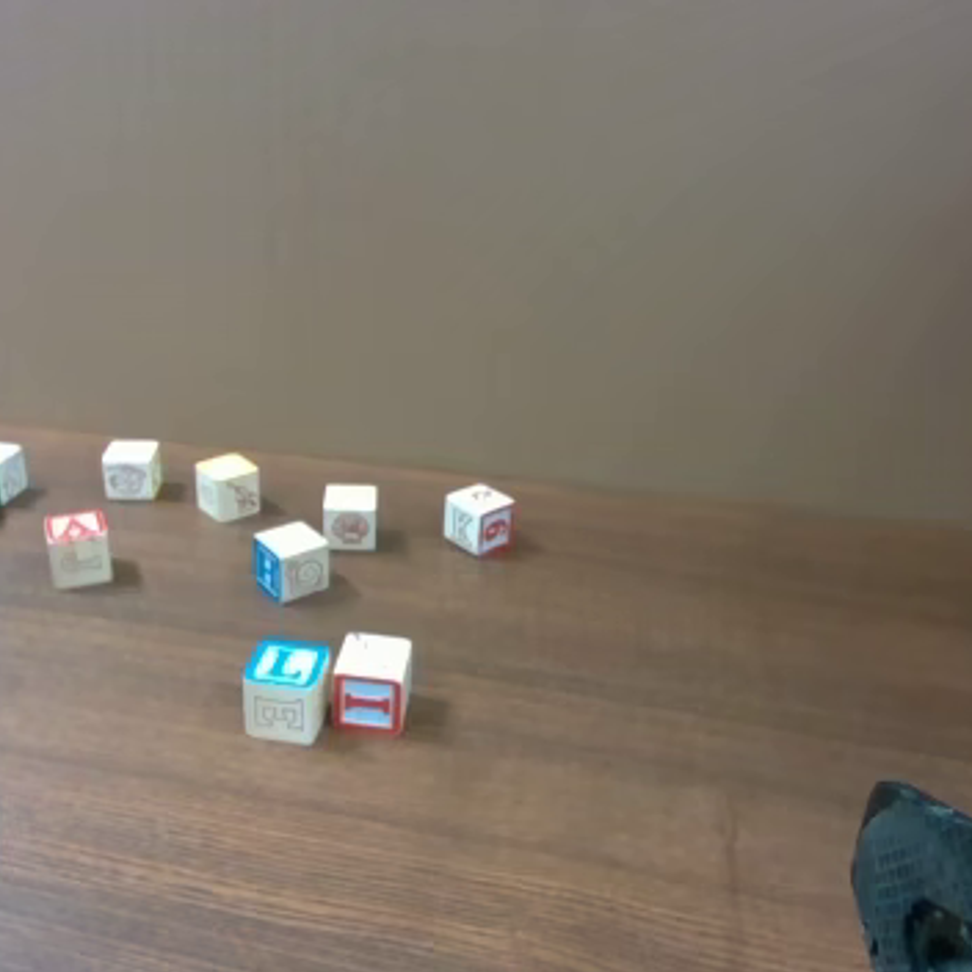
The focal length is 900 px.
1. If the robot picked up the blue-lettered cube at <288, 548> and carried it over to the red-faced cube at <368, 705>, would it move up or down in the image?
down
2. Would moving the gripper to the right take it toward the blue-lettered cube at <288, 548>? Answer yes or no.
No.
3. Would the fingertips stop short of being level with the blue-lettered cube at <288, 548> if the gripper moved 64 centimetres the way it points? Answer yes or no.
No.
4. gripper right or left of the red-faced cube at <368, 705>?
right
